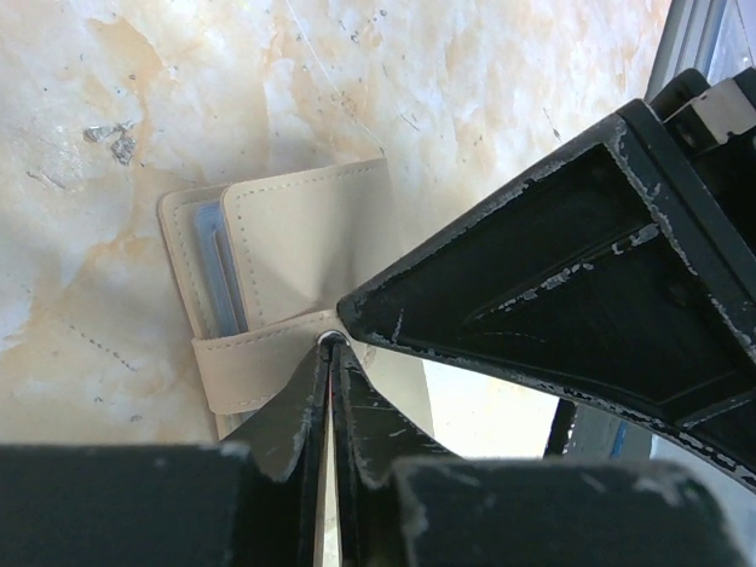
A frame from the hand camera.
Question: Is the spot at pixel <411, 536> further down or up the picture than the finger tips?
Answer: down

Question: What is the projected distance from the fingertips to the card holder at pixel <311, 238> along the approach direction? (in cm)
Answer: ~3 centimetres

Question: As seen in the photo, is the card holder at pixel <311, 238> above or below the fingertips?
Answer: above

